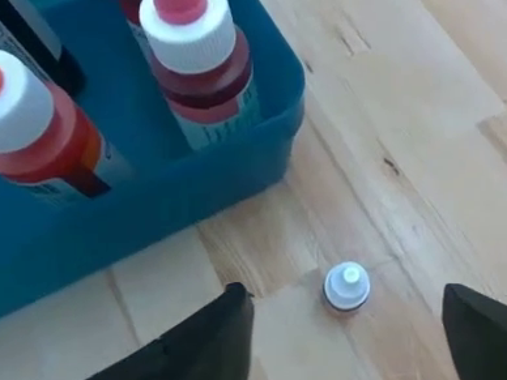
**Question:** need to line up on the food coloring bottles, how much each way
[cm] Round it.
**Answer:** left 9 cm, then up 4 cm

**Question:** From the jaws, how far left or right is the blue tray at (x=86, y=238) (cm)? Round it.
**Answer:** left 9 cm

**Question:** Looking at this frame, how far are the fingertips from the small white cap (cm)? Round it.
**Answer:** about 5 cm

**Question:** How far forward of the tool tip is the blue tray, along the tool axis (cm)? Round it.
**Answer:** about 5 cm

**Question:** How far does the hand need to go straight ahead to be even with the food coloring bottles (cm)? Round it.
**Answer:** about 3 cm

